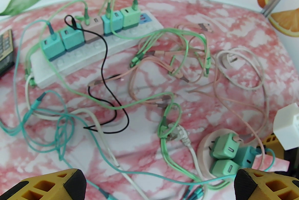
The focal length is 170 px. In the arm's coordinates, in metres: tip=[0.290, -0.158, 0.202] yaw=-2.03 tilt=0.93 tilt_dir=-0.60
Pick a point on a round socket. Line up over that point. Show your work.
Round socket: pixel (205, 145)
Spot straight below the gripper: (129, 174)
Offset right in the picture ≈ 0.130 m
Offset up in the picture ≈ 0.048 m
Picture right, in the arm's axes = (cos(yaw), sin(yaw)) = (cos(-2.03), sin(-2.03)) = (-0.443, -0.896)
Picture up, in the arm's axes = (-sin(yaw), cos(yaw)) = (0.896, -0.443)
Move = offset right × picture right + offset up × picture up = 0.130 × (-0.443, -0.896) + 0.048 × (0.896, -0.443) = (-0.015, -0.138) m
Goal = tip + move = (0.290, -0.158) + (-0.015, -0.138) = (0.275, -0.296) m
Distance to move = √((-0.015)² + (-0.138)²) = 0.139 m
Lined up before the move (within 0.02 m)? 0.139 ≥ 0.02, so no
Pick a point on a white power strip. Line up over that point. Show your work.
White power strip: pixel (107, 46)
Spot straight below the gripper: (129, 174)
Offset right in the picture ≈ -0.055 m
Offset up in the picture ≈ 0.231 m
Picture right, in the arm's axes = (cos(yaw), sin(yaw)) = (cos(-2.03), sin(-2.03)) = (-0.443, -0.896)
Picture up, in the arm's axes = (-sin(yaw), cos(yaw)) = (0.896, -0.443)
Move = offset right × picture right + offset up × picture up = -0.055 × (-0.443, -0.896) + 0.231 × (0.896, -0.443) = (0.231, -0.053) m
Goal = tip + move = (0.290, -0.158) + (0.231, -0.053) = (0.521, -0.211) m
Distance to move = √(0.231² + (-0.053)²) = 0.237 m
Lined up before the move (within 0.02 m)? 0.237 ≥ 0.02, so no
